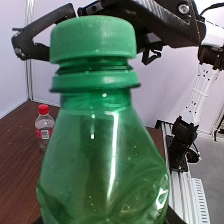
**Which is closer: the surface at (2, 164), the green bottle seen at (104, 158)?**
the green bottle seen at (104, 158)

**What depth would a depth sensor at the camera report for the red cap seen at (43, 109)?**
around 0.402 metres

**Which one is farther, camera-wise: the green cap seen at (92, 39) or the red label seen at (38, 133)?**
the red label

